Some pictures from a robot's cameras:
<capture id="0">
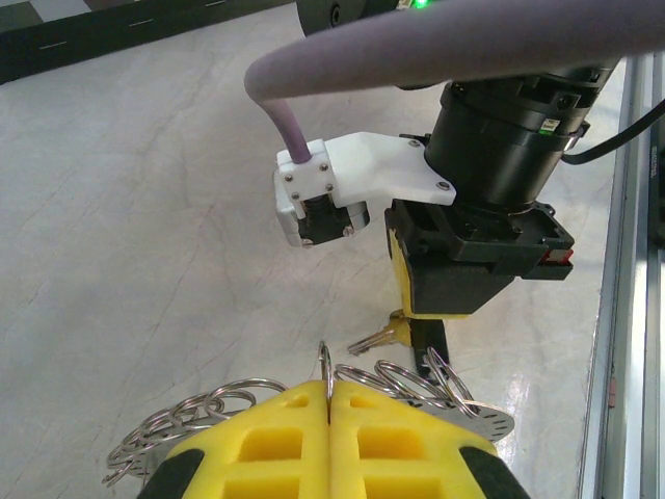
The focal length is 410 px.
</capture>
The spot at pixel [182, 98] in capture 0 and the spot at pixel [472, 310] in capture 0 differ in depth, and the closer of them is the spot at pixel [472, 310] in capture 0.
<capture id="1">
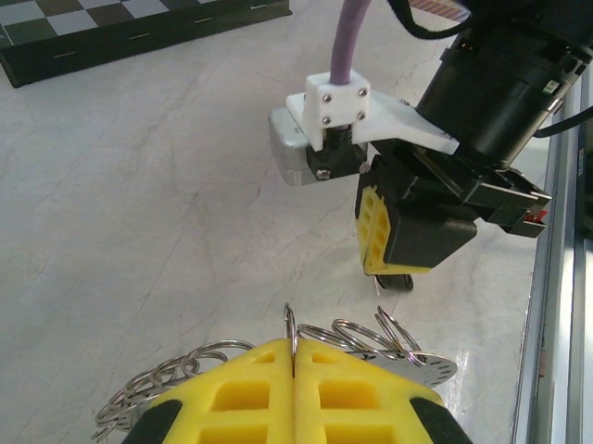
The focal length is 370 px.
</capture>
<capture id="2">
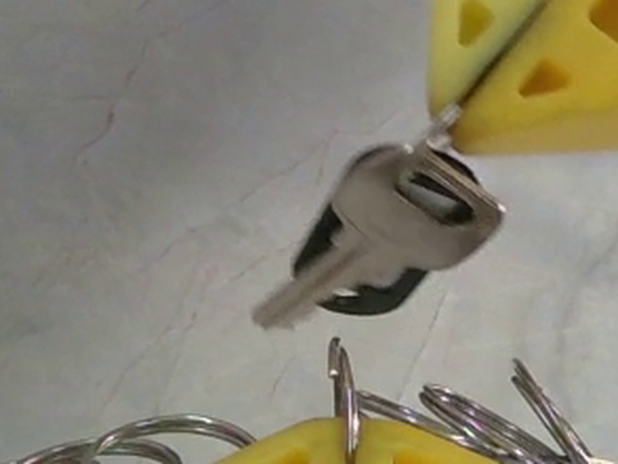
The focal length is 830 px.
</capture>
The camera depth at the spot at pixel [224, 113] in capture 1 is 376 mm.
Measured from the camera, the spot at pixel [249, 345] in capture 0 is 246 mm away.
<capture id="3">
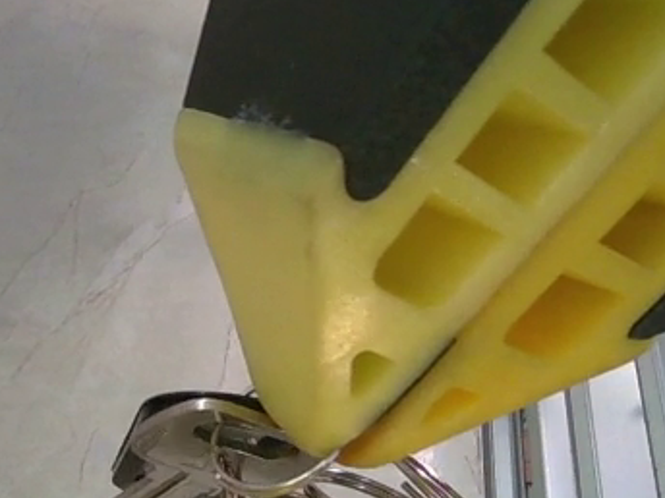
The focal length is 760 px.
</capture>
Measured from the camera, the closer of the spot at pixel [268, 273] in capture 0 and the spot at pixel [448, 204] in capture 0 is the spot at pixel [448, 204] in capture 0.
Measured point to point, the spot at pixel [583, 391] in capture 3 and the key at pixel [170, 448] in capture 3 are 225 mm apart.
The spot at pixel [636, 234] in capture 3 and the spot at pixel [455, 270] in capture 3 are 22 mm apart.
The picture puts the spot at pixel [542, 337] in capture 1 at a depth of 268 mm.
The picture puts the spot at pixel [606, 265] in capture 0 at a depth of 305 mm.
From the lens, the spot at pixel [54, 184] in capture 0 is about 300 mm away.
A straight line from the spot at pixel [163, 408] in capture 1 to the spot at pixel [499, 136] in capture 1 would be 171 mm long.
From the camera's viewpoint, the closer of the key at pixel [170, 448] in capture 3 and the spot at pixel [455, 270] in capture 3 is the spot at pixel [455, 270] in capture 3.
